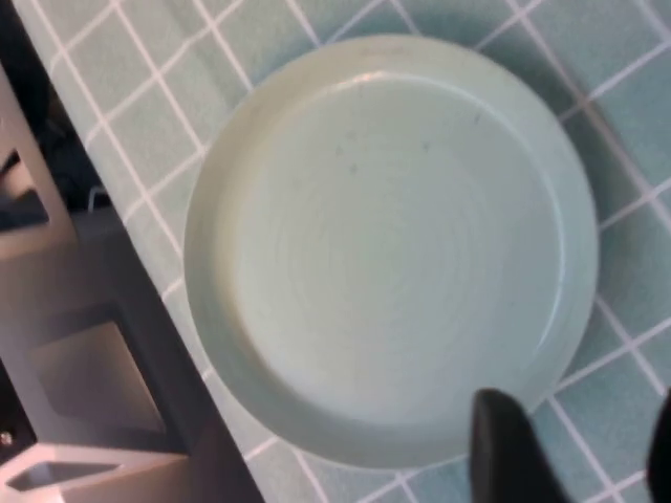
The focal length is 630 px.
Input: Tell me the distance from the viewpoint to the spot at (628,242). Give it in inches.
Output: roughly 11.1 in
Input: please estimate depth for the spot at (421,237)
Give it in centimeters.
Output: roughly 31.0 cm
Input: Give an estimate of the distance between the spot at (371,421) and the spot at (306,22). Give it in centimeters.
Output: roughly 20.8 cm
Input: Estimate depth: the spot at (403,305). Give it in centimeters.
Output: roughly 31.4 cm
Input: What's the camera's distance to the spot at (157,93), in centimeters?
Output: roughly 36.1 cm
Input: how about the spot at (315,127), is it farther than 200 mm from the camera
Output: yes
